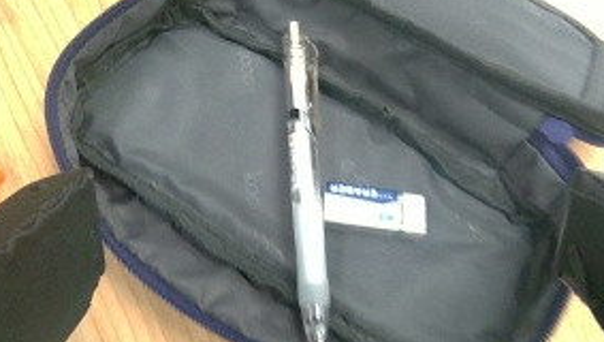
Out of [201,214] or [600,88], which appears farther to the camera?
[600,88]

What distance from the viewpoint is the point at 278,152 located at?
0.683ft

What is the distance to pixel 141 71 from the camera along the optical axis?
0.212m

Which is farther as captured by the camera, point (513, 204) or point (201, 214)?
point (513, 204)

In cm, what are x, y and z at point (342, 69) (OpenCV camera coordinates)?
(2.0, -5.0, 22.6)

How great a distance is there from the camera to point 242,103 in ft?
0.705

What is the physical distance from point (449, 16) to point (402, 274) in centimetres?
12.0

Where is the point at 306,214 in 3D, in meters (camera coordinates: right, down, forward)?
(0.001, 0.017, 0.181)

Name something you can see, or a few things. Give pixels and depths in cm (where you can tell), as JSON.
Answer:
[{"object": "eraser", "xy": [376, 210], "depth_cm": 19.3}, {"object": "open black fabric pencil case", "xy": [188, 125], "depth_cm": 20.5}, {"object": "clear pen", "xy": [306, 189]}]

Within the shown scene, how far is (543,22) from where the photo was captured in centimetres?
23.3

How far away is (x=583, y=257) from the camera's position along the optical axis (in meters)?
0.080

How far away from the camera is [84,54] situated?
0.612 ft

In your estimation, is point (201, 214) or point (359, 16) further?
point (359, 16)

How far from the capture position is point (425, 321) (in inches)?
7.17

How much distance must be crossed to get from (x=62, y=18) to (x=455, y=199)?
0.215m

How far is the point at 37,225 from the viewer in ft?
0.213

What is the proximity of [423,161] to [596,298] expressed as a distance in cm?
14.2
